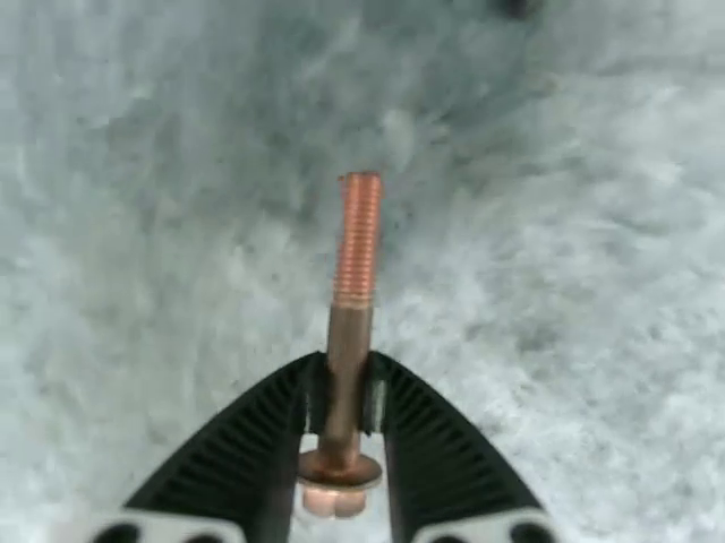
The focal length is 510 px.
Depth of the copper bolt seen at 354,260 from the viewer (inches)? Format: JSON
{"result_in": 5}
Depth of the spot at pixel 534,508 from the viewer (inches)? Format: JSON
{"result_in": 3}
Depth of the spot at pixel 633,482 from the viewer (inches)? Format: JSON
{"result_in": 7}
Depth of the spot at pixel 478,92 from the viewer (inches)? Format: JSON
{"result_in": 5}
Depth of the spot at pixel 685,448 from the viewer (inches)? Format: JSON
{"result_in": 7}
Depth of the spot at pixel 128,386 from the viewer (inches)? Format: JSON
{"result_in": 6}
